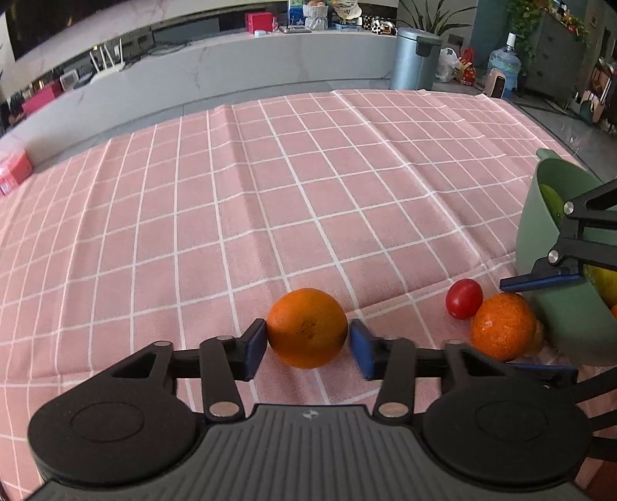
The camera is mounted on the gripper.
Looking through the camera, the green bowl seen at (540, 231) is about 143 mm away.
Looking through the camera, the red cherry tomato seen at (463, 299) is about 168 mm away.
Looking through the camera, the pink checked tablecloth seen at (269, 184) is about 254 mm away.
